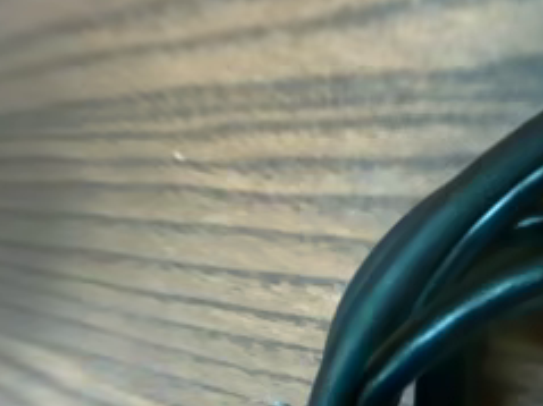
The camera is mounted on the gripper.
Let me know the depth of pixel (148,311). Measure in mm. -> 160 mm
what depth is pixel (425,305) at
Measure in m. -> 0.084 m
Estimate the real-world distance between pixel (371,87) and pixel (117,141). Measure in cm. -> 6.3 cm
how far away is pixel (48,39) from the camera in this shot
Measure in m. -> 0.166 m
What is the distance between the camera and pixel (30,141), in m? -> 0.176 m
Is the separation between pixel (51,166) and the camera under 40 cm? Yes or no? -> Yes
